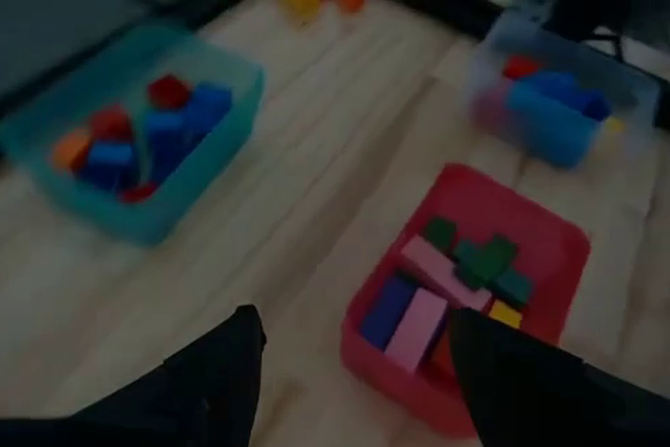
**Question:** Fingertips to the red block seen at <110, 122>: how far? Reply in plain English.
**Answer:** 14 in from the fingertips.

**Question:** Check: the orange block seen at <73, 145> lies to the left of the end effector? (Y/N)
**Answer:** Y

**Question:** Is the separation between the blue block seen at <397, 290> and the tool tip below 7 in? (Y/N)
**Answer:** N

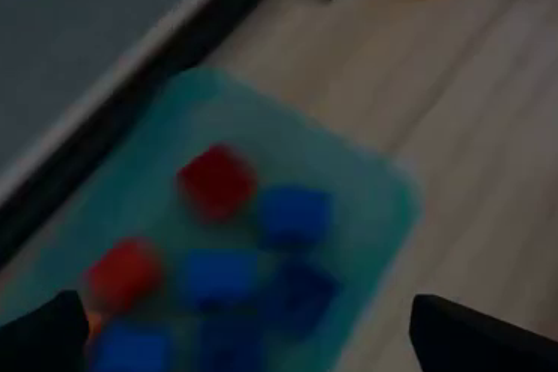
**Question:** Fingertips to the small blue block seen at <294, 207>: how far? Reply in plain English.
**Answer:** 6 in from the fingertips.

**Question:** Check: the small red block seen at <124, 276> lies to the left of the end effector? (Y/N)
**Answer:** Y

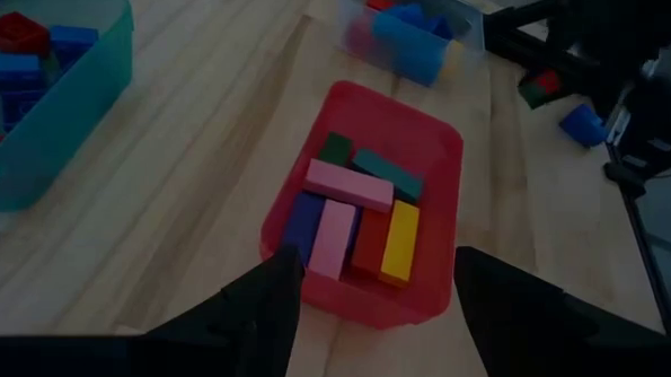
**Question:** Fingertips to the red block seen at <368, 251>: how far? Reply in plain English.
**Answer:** 7 in from the fingertips.

